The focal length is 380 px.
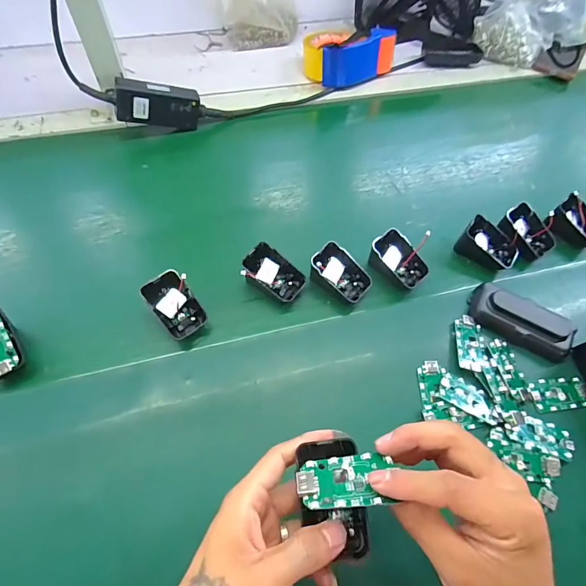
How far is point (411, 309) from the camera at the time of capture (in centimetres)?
44.2

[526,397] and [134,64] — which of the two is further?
[134,64]

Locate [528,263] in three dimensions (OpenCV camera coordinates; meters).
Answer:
(0.299, -0.038, 0.481)

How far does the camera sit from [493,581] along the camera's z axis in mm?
204

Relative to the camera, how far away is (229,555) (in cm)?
21.3

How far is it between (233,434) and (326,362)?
0.115m

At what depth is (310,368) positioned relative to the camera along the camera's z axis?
1.272 ft

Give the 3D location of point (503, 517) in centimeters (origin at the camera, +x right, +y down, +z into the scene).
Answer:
(11.0, 11.8, 19.8)

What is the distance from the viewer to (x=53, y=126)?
0.579m

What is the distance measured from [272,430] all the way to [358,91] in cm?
60.3

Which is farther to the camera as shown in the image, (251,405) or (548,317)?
(548,317)

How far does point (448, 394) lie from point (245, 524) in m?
0.239

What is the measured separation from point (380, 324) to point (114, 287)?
1.161 feet

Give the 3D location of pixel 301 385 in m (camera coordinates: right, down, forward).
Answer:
(0.008, 0.093, 0.380)

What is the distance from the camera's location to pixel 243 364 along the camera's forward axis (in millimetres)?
379

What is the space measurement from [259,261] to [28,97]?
522 millimetres

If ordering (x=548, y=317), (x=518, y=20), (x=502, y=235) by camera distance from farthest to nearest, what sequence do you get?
(x=518, y=20) > (x=502, y=235) > (x=548, y=317)

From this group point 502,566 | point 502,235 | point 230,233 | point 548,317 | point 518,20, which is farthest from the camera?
point 518,20

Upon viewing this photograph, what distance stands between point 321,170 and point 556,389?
459mm

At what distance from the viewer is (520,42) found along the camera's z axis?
2.344 ft

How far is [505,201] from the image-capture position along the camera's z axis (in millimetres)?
545

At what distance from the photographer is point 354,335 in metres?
0.405

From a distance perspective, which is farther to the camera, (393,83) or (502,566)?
(393,83)
